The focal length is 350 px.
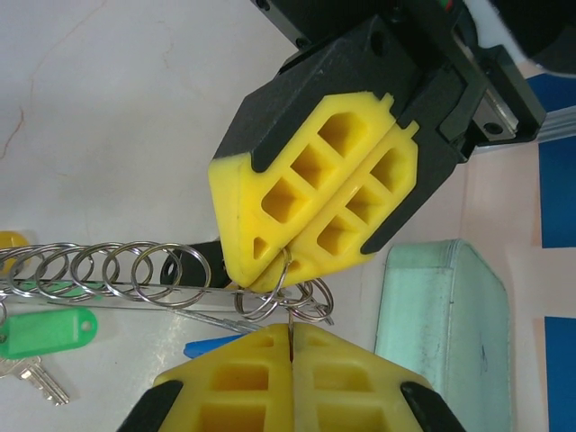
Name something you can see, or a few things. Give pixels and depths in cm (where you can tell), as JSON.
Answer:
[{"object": "keyring", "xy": [109, 295]}, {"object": "green tag", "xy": [45, 332], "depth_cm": 18.7}]

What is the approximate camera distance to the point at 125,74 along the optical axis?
24.0cm

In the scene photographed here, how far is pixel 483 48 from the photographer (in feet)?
0.35

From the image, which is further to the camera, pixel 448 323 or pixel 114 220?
pixel 448 323

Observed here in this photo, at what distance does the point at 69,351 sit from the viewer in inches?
7.83

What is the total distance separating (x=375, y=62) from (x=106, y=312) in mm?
208

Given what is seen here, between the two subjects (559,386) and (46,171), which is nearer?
(46,171)

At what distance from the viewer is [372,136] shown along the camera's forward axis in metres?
0.09

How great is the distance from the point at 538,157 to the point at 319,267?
2.661 ft

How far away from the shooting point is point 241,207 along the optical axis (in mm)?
92

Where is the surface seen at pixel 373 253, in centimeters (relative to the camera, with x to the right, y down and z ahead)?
(2.7, 1.1, 10.9)

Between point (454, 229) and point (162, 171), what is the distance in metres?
0.59

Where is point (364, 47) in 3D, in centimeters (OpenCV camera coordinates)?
(1.9, -4.2, 8.8)

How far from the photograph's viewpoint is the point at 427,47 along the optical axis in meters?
0.09

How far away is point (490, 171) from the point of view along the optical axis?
0.77 meters

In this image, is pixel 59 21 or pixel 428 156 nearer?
pixel 428 156

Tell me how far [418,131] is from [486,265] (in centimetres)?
46.9

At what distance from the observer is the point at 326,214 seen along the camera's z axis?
0.327 ft
